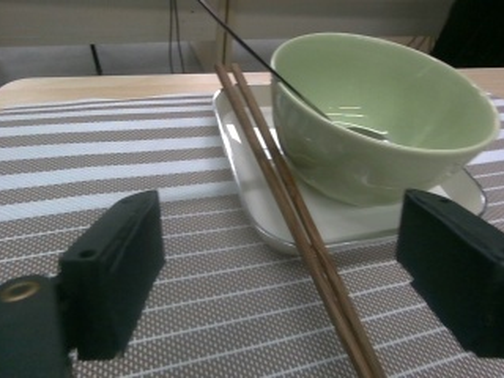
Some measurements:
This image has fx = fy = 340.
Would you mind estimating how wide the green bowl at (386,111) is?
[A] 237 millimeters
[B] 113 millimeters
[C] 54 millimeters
B
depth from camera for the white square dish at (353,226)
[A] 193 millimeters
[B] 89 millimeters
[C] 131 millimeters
A
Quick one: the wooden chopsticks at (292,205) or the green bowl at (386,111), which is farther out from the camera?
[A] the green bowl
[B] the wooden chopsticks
A
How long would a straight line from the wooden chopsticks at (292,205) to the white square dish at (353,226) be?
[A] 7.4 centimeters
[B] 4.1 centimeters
B
